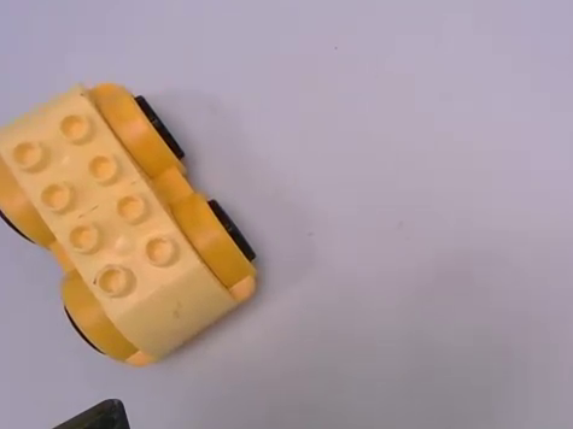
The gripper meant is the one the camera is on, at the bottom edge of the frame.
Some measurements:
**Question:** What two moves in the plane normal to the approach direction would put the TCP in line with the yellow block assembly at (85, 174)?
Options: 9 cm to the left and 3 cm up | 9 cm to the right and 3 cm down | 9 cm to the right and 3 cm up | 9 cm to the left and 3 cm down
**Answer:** 9 cm to the left and 3 cm up

